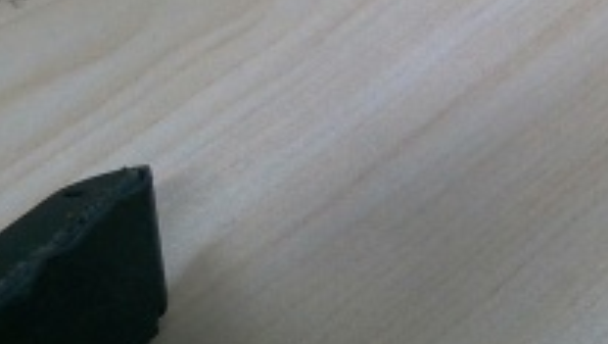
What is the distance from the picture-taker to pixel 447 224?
10.7cm

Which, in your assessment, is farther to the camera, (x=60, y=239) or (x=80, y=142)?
(x=80, y=142)

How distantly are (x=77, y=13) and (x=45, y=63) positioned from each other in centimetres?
1.2

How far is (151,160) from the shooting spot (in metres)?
0.120

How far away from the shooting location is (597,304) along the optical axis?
98 millimetres

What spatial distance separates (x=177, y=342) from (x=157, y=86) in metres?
0.048

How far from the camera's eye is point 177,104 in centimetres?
12.4

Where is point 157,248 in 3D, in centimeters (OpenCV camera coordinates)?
(-1.9, 1.0, 9.1)

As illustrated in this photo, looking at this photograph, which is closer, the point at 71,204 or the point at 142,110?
the point at 71,204

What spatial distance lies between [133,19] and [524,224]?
86mm

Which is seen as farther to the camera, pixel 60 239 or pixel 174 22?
pixel 174 22

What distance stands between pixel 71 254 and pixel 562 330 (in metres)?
0.072

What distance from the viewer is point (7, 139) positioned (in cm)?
12.6

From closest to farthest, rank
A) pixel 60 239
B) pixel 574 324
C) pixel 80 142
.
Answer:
pixel 60 239 < pixel 574 324 < pixel 80 142

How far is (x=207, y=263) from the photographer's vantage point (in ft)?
0.365

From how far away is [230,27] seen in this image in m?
0.130

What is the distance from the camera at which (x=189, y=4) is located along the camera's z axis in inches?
5.25

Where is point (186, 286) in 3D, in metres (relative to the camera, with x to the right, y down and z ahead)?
(-0.019, 0.019, 0.110)

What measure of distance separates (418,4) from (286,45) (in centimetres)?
2.8

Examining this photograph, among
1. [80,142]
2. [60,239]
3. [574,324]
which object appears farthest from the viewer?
[80,142]

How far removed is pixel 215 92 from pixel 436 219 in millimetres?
48

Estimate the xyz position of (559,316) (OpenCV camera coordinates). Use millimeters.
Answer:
(41, 23, 98)

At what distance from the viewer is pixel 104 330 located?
0.260 feet
